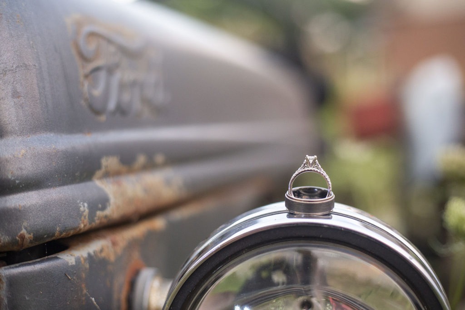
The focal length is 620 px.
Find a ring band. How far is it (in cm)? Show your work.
Pixel: (312, 168)
Edge pixels: (292, 174), (326, 173)
Size in the image = sqrt((326 - 292)^2 + (174 - 173)^2) = 34 px
Actual size: about 1.7 cm
Distance = focal length * actual size / size in the image = 620 * 1.7 / 34 = 31.0 cm
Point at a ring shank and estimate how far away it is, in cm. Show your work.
Pixel: (309, 171)
Edge pixels: (289, 180), (328, 179)
Size in the image = sqrt((328 - 289)^2 + (180 - 179)^2) = 39 px
Actual size: about 2.0 cm
Distance = focal length * actual size / size in the image = 620 * 2.0 / 39 = 31.8 cm
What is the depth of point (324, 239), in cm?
29.8
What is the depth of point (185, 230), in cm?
45.9
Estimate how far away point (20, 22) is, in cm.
33.6
